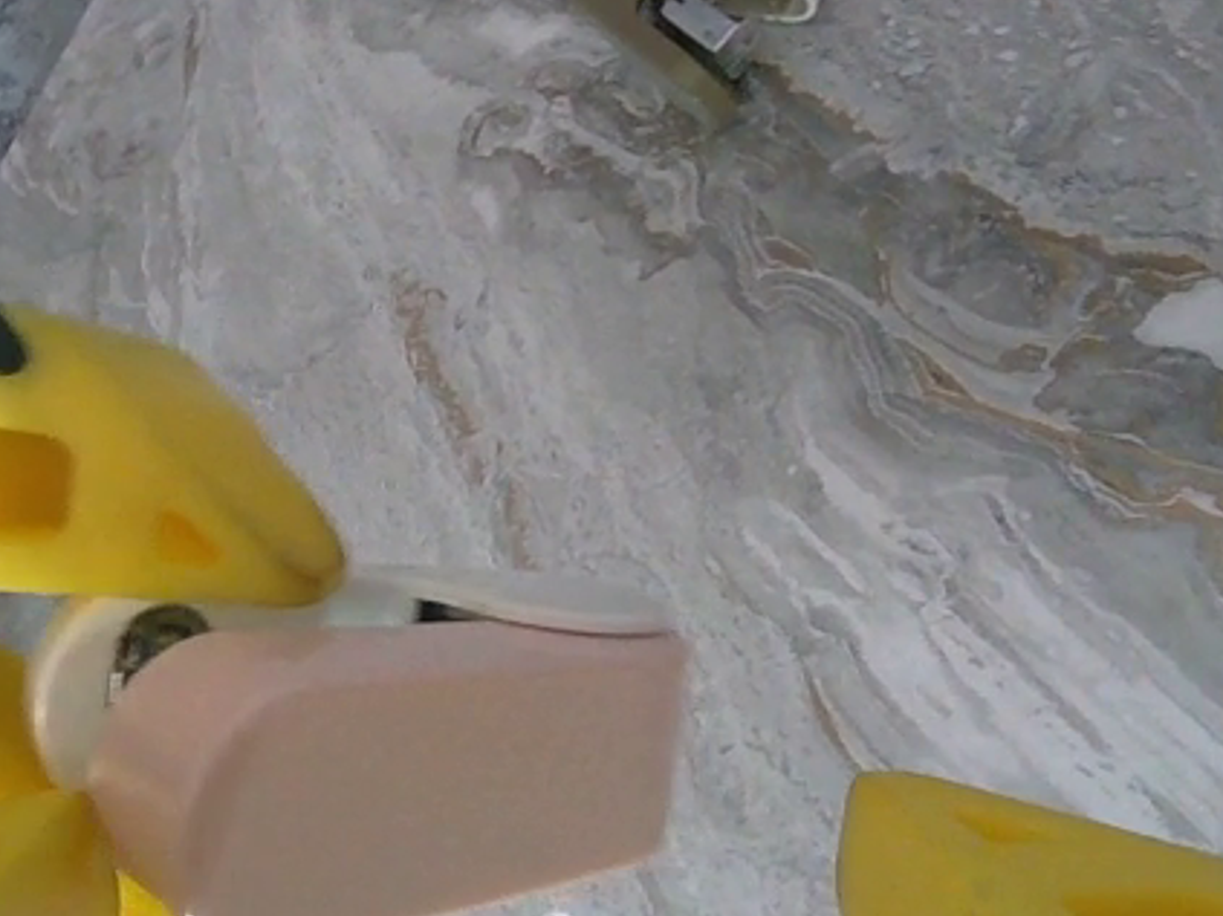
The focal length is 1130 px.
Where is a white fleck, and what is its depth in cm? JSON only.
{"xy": [1198, 319], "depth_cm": 22.9}
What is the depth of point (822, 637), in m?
0.26
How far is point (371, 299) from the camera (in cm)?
38.1
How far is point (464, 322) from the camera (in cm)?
35.2
